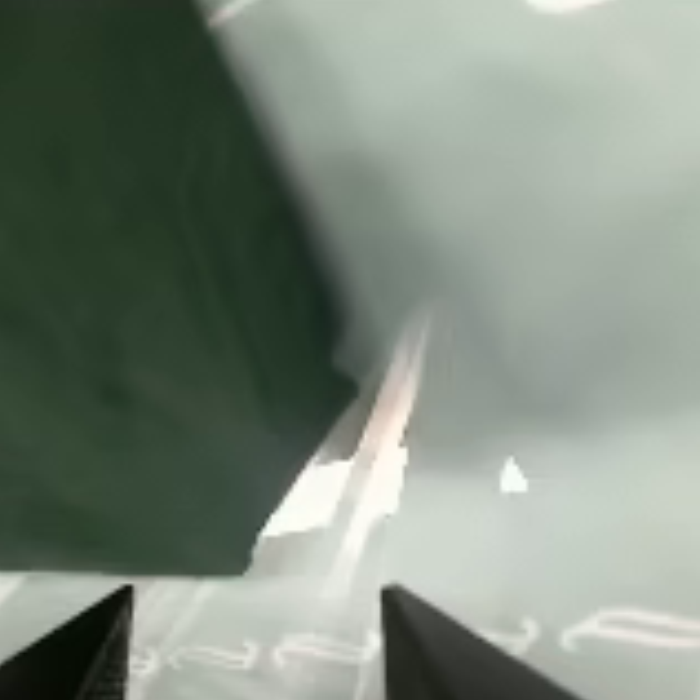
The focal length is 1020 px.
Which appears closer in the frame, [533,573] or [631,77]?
[631,77]

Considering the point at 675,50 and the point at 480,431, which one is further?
the point at 480,431

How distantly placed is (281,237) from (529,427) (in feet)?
0.172

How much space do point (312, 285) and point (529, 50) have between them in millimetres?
54

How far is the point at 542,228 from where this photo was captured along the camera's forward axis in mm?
151

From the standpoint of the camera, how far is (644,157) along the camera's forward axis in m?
0.139

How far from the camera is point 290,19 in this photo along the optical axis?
0.146m

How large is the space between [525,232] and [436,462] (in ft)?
0.172

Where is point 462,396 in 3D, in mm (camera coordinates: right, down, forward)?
(19, 8, 176)

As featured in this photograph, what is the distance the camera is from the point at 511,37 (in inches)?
5.36

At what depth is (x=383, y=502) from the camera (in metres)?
0.200

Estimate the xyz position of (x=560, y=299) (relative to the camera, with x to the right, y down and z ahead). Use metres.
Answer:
(0.031, -0.007, 0.157)

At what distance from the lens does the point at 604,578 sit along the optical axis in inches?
7.41

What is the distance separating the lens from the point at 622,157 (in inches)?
5.52

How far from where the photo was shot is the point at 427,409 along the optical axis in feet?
0.593

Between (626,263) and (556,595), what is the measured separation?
0.075 meters

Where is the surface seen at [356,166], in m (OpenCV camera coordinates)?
(0.001, -0.028, 0.157)

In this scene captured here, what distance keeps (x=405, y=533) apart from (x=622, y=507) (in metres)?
0.045

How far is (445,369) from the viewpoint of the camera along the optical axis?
17.4cm

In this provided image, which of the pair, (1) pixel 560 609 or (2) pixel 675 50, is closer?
(2) pixel 675 50
